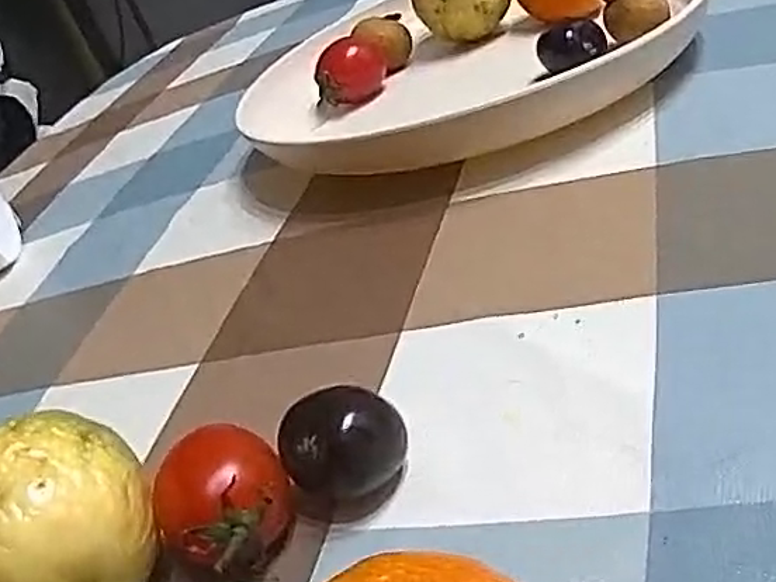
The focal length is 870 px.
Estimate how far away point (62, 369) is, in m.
0.305
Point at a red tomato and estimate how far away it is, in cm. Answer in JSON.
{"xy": [221, 501], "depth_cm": 17.4}
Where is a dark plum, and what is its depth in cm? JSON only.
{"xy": [340, 440], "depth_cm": 18.2}
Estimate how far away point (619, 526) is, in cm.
16.4
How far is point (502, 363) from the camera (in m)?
0.215
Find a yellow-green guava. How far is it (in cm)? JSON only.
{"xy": [45, 529], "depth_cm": 16.3}
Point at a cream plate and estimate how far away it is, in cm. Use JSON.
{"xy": [471, 135], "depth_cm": 27.7}
